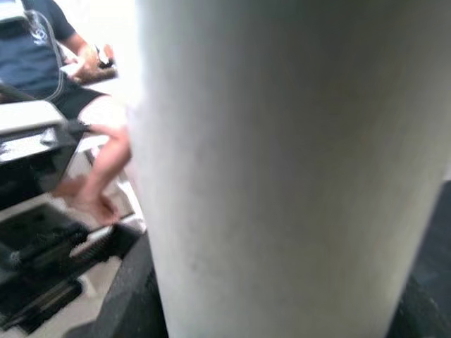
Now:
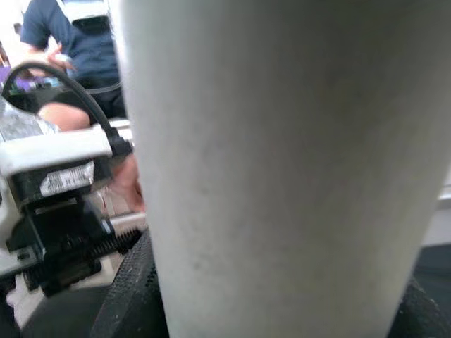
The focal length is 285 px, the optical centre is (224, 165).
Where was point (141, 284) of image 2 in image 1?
on the gripper
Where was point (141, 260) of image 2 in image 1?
on the gripper
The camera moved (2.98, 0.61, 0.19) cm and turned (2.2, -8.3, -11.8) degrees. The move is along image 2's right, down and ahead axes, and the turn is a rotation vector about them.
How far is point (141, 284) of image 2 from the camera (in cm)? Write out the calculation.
Same point in image 1: it moves with the camera, so can't triangulate
Depth ≈ 6.4 cm
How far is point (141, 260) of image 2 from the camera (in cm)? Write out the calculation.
Same point in image 1: it moves with the camera, so can't triangulate
Depth ≈ 6.9 cm
